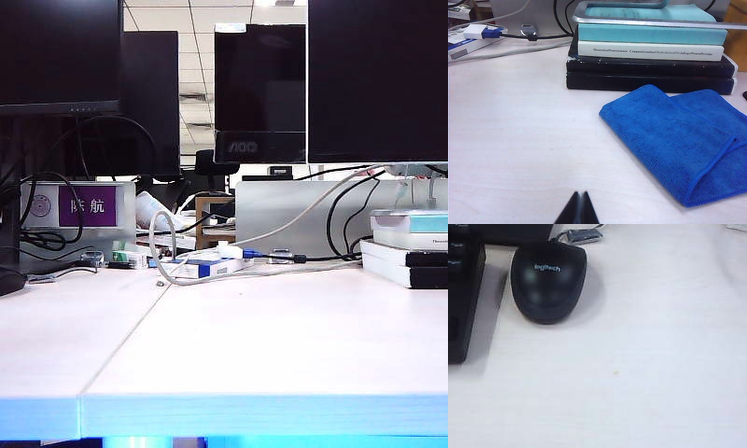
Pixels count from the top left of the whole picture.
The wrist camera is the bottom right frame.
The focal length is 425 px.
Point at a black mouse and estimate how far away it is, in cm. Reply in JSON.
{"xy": [547, 280], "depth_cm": 32.6}
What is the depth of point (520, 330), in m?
0.323
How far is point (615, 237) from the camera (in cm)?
45.3
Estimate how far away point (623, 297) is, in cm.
36.6
